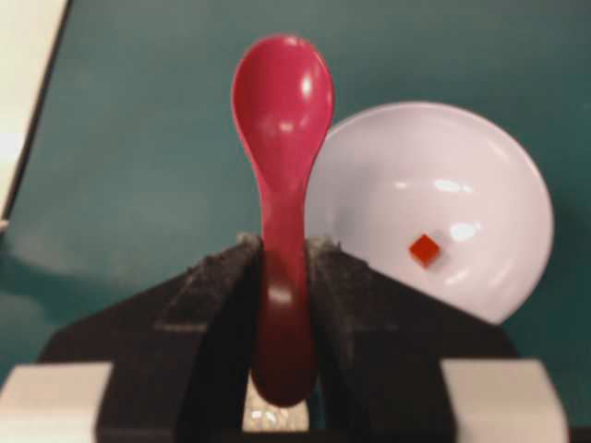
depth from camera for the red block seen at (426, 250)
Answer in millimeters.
Estimated at 389 millimeters.
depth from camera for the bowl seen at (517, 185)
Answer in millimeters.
Estimated at 352 millimeters.
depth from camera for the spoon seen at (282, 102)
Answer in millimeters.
Estimated at 167 millimeters.
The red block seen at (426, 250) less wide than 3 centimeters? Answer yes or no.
yes
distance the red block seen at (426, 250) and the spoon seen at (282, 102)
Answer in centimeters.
Straight line: 24.4 centimeters.
